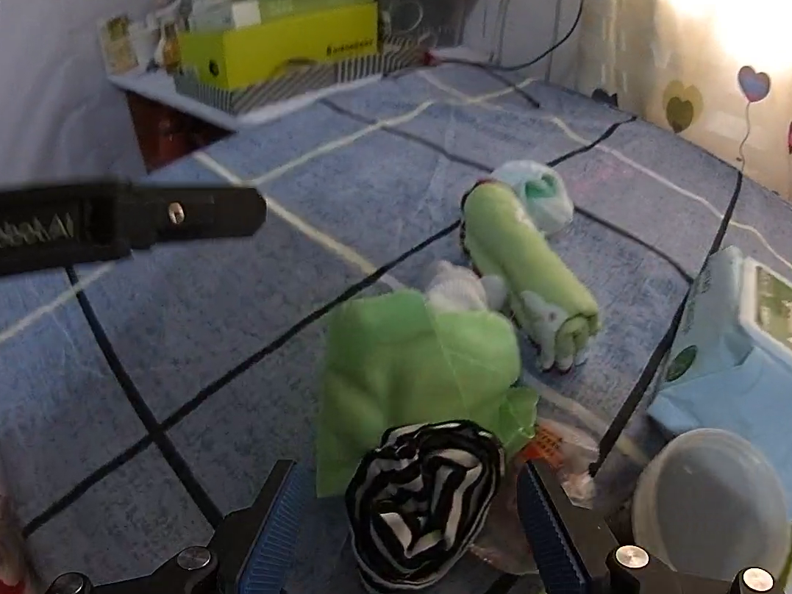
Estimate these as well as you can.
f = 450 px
Input: Which lies at a shorter distance from the camera: the black-and-white striped roll at (420, 513) or the loose green cloth at (409, 366)?
Output: the black-and-white striped roll
Input: Width of the black-and-white striped roll at (420, 513) greater than 5 inches? Reply YES or NO.
Output: NO
Input: Can you tell how far the rolled green towel at (526, 263) is from the camera? Don't use digits.
Output: eight inches
Input: The black-and-white striped roll at (420, 513) is how far from the loose green cloth at (409, 366)? Don't use digits.
Output: two inches
